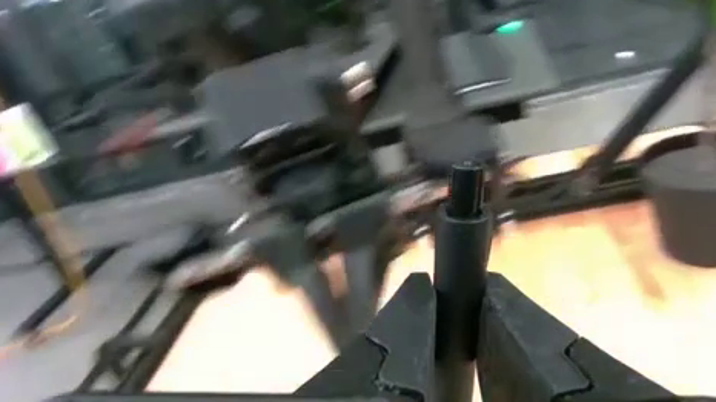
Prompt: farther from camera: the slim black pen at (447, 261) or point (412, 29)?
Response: Point (412, 29) lies farther out.

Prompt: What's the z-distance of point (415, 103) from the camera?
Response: About 0.56 m from the camera.

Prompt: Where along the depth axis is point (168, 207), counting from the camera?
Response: 3.57 m, roughly.

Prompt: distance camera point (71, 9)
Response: 3.42 m, roughly.

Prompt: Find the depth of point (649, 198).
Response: 0.47 m or so.

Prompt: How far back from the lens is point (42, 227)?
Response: It's roughly 2.86 m from the lens.

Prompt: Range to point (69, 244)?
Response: Maybe 3.49 m.

